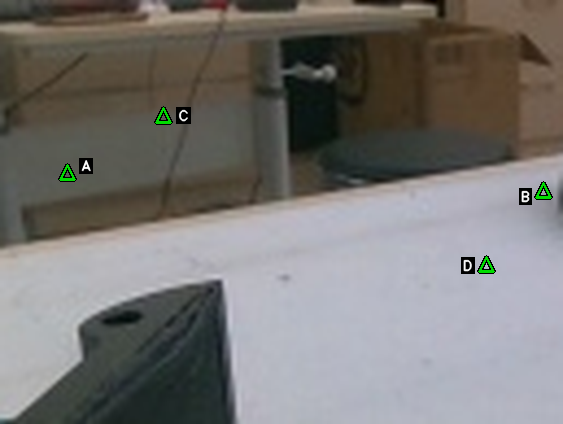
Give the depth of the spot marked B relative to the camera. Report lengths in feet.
Approx. 1.8 feet.
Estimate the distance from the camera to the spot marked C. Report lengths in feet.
Approx. 6.8 feet.
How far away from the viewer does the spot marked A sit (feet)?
Approx. 6.6 feet.
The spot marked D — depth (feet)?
Approx. 1.4 feet.
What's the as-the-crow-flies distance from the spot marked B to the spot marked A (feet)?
Approx. 5.1 feet.
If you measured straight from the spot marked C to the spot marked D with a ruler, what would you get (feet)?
Approx. 5.6 feet.
